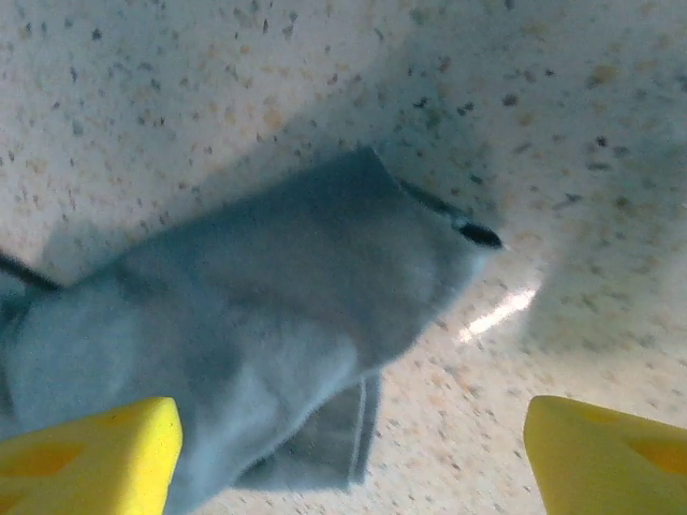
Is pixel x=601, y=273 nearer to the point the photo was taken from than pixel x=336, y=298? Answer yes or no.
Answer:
yes
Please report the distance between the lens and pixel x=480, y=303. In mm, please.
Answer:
99
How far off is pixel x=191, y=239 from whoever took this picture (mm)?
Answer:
114
